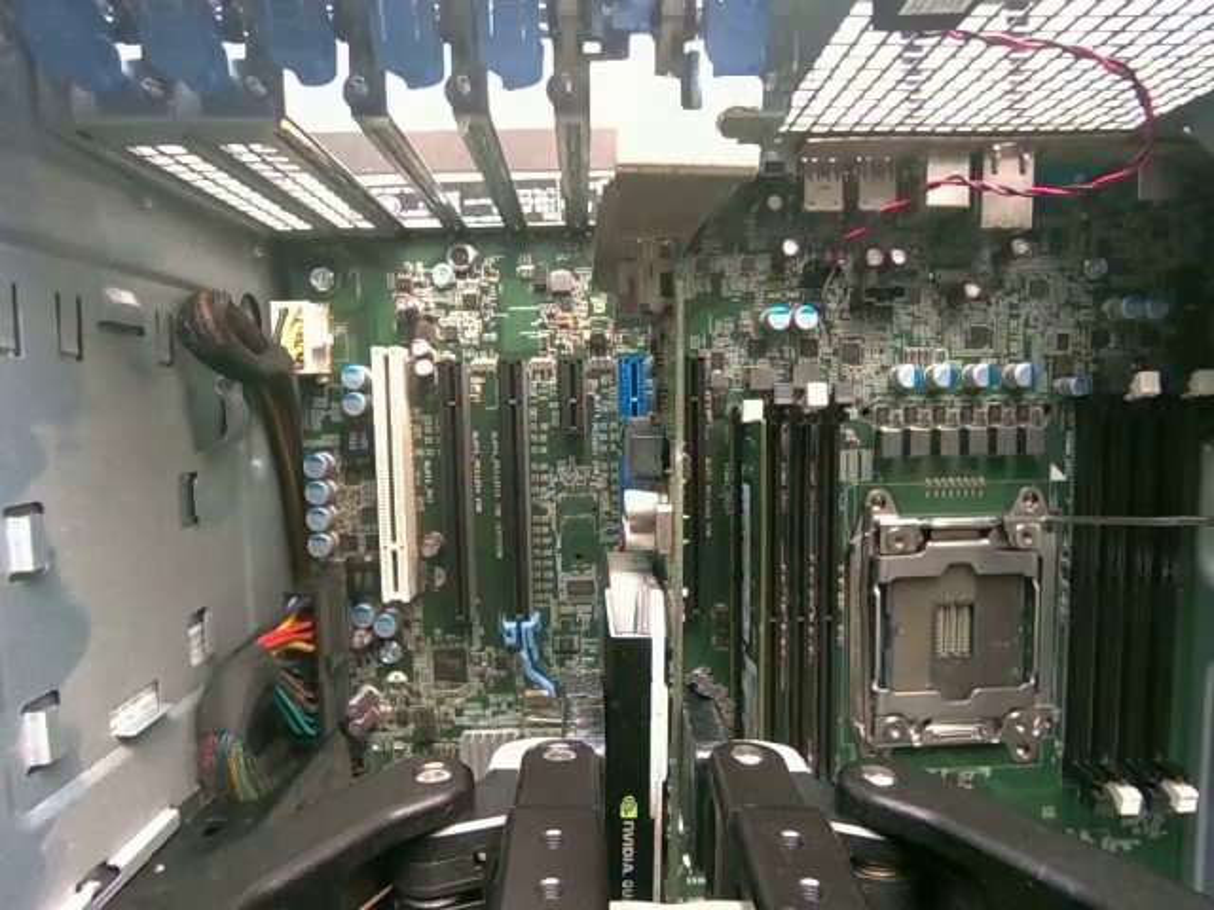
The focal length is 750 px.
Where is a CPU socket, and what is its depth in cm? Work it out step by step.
Location: (949, 626)
Opposite edges: (953, 518), (953, 744)
Span in pixels = 744 - 518 = 226 px
Physical span ~ 8.3 cm
Depth = focal length * physical span / span in pixels = 750 * 8.3 / 226 = 27.5 cm
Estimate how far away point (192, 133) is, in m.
0.153
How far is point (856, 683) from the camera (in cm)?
26.9
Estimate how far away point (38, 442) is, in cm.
14.8
